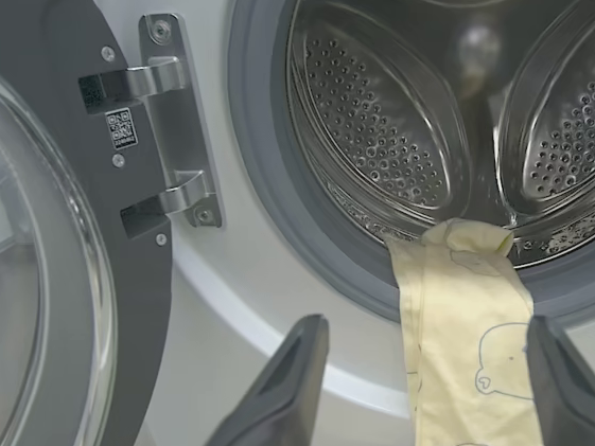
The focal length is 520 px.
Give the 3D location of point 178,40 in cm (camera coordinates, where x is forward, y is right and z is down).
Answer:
(31.9, -6.4, -10.2)

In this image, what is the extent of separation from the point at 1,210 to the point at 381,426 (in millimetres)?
295

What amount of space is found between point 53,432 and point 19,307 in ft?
0.194

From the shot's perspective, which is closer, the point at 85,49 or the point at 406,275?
the point at 85,49

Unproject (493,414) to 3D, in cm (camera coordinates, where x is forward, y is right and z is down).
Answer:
(34.2, 13.6, 13.7)

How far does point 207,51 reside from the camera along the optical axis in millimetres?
321

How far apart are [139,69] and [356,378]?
0.261 m

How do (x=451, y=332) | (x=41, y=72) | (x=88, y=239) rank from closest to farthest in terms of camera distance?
(x=88, y=239)
(x=41, y=72)
(x=451, y=332)

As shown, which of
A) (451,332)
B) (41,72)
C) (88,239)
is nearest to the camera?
(88,239)

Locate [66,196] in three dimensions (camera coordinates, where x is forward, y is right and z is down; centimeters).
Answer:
(21.1, -8.1, -0.9)

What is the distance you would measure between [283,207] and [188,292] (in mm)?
96

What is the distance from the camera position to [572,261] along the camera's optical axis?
334 millimetres

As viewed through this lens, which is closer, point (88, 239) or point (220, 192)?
point (88, 239)

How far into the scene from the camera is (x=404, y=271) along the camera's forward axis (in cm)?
37.6

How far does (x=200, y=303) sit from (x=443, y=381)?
18.1cm

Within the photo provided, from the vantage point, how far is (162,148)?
1.158 ft

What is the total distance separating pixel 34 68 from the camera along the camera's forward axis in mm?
255

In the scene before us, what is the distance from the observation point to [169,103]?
1.101ft

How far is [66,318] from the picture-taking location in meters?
0.248

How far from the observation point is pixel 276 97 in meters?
0.323

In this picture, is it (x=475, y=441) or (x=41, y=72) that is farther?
(x=475, y=441)

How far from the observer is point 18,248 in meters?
0.253

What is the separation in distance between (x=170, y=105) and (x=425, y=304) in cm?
20.5
